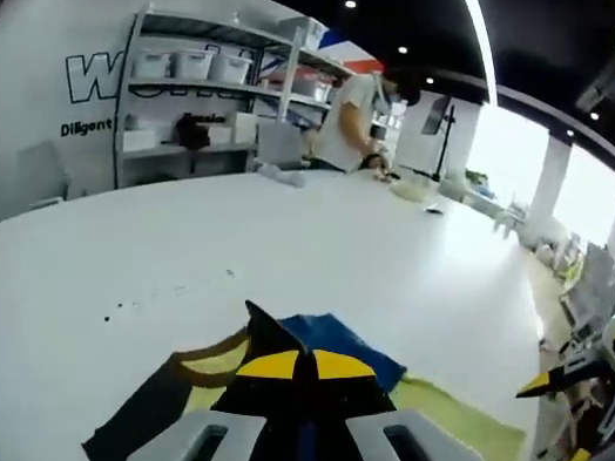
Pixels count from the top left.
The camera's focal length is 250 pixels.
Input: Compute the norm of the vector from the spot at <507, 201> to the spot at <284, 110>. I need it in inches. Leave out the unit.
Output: 189
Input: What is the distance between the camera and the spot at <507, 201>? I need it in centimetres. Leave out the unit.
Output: 399
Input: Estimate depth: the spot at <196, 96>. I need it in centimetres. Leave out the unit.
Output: 211
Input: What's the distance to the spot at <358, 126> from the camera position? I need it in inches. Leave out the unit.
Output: 52
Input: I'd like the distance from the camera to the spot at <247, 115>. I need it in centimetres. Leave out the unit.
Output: 211
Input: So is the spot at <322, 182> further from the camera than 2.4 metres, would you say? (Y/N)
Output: N.
